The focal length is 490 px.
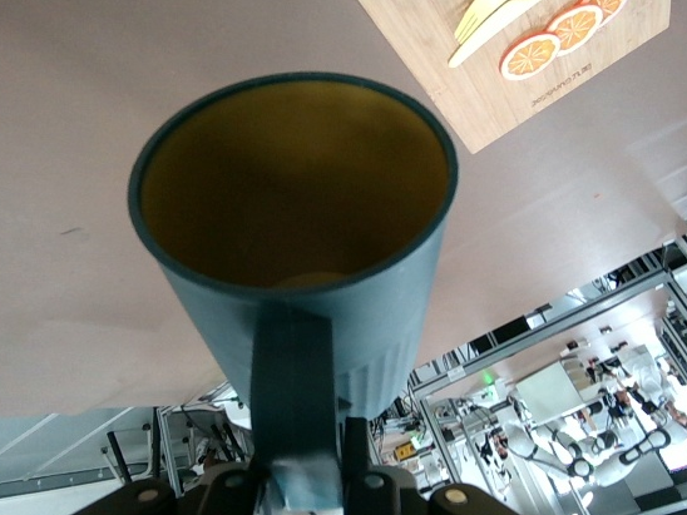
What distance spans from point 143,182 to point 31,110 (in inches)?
12.63

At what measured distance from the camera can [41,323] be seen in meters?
0.623

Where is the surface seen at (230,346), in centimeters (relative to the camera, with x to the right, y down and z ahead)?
(-2.8, 2.2, 12.2)

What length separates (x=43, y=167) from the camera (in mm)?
418

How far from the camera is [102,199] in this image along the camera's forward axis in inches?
18.70

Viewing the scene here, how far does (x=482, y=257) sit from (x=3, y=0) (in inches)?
33.03

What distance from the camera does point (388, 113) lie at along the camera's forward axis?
13.8 cm

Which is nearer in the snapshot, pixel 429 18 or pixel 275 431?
pixel 275 431

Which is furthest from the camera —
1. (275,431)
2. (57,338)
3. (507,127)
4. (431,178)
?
(57,338)

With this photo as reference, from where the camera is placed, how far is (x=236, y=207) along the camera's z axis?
0.161 m

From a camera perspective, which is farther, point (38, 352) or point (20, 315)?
point (38, 352)

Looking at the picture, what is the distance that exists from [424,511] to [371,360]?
0.038 meters

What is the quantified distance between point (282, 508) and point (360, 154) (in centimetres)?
10.9

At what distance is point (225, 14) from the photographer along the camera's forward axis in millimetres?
361

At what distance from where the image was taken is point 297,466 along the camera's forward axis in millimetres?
100

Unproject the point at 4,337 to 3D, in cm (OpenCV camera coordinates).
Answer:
(-43.6, 10.3, 61.8)

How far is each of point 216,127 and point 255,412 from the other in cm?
8.5

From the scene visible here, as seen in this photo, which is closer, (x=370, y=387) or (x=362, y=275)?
(x=362, y=275)

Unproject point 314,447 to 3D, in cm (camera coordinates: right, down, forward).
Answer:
(-0.6, 3.9, 9.7)

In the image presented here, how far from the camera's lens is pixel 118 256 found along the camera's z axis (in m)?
0.559

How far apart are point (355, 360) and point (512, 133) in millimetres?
574

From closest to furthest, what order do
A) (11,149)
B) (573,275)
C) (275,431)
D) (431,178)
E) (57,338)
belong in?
(275,431)
(431,178)
(11,149)
(57,338)
(573,275)

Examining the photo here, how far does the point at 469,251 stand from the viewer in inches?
36.20
